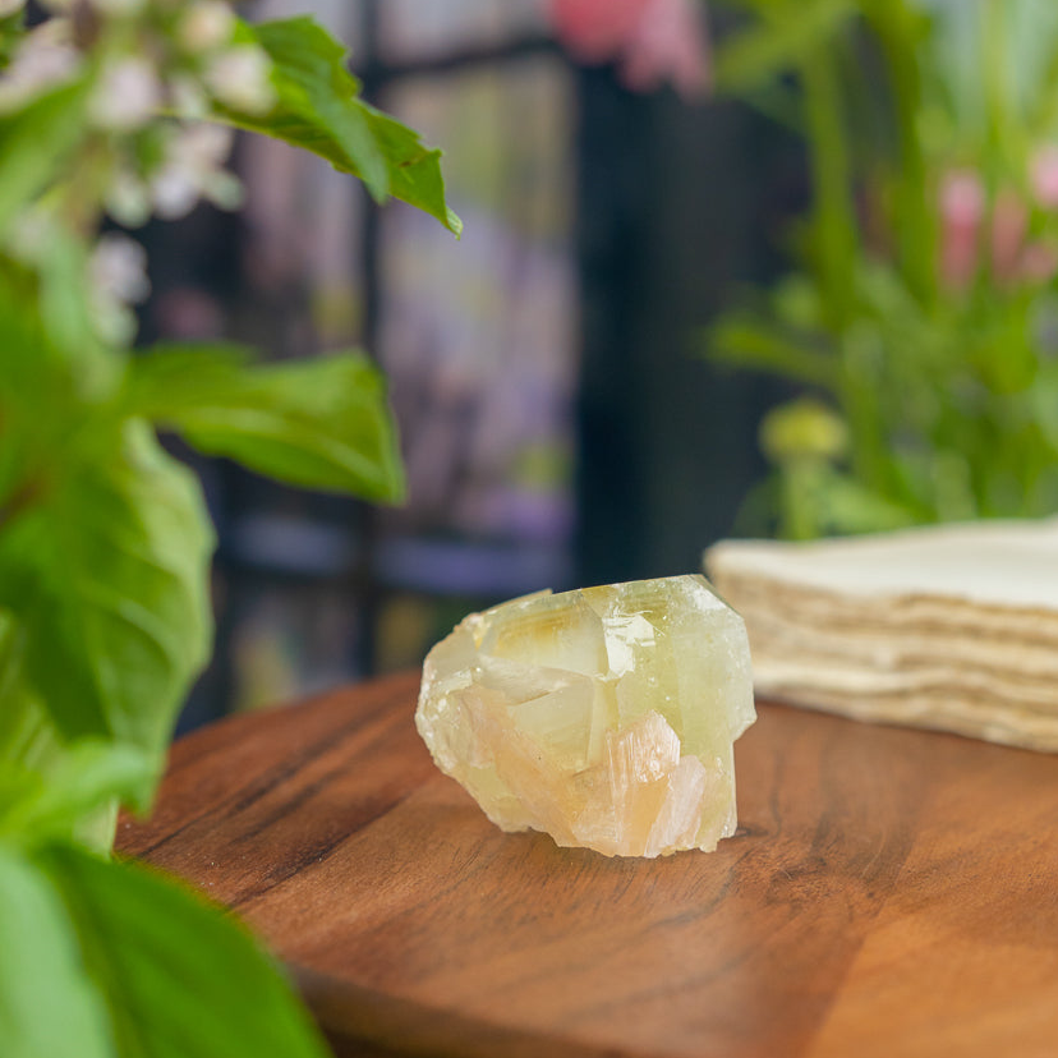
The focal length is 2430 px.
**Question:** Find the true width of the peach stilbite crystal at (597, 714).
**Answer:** 3.6 cm

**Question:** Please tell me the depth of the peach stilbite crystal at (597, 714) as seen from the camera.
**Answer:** 26.1 cm

